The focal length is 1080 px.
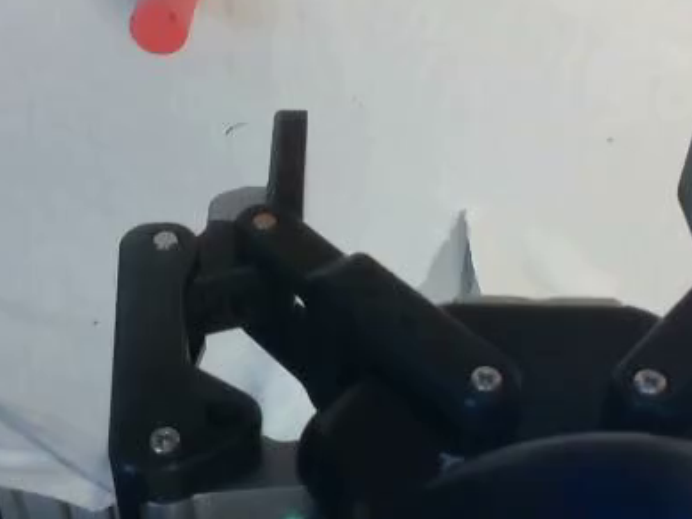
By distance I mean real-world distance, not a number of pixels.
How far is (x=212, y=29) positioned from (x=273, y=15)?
0.116 ft

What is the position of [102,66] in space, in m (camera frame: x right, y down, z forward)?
(-0.139, -0.110, 0.621)

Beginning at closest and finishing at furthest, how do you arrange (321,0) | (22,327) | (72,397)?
(321,0) → (22,327) → (72,397)

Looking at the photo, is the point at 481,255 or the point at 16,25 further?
the point at 481,255

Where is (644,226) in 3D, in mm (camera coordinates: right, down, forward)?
(188, -21, 687)

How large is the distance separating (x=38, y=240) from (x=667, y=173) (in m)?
0.41

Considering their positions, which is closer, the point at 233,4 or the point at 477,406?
the point at 477,406

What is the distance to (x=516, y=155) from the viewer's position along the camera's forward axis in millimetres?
652

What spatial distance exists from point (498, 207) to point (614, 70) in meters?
0.12

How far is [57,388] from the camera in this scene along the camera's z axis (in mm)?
835

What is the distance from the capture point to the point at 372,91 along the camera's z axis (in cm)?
62.5

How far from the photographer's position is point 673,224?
26.97 inches

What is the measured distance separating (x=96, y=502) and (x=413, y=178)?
17.99 inches

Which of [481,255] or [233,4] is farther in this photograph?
[481,255]

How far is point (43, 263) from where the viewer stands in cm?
73.8

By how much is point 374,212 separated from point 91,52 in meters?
0.20

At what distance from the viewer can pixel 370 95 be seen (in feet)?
2.06

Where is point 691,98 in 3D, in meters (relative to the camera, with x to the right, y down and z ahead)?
(0.194, -0.090, 0.617)

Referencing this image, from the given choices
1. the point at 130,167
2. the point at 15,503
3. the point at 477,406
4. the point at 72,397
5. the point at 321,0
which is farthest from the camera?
the point at 15,503

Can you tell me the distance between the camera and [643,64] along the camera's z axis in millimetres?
604

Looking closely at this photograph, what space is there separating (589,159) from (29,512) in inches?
24.15

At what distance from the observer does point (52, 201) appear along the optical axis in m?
0.70

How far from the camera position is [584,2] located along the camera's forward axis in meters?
0.58
